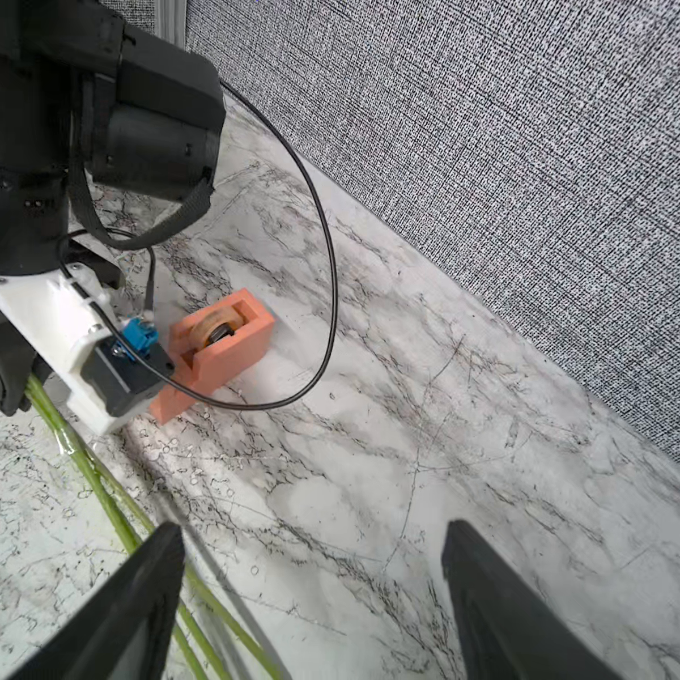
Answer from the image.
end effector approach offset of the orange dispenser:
0.197 m
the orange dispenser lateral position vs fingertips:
Left by 0.086 m
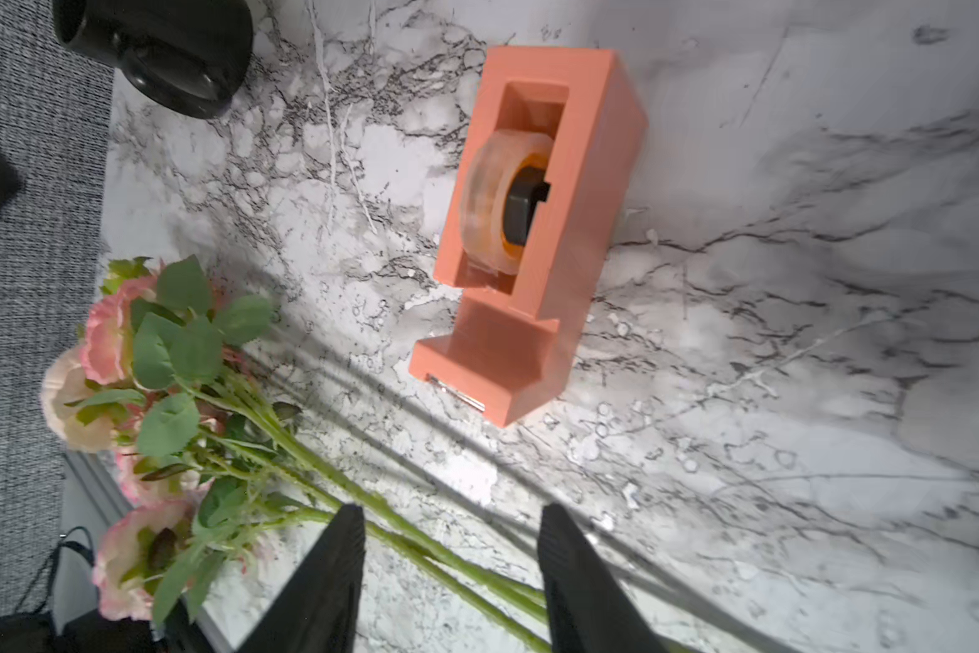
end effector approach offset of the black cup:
0.258 m
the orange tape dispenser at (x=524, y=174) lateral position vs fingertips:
Right by 0.022 m
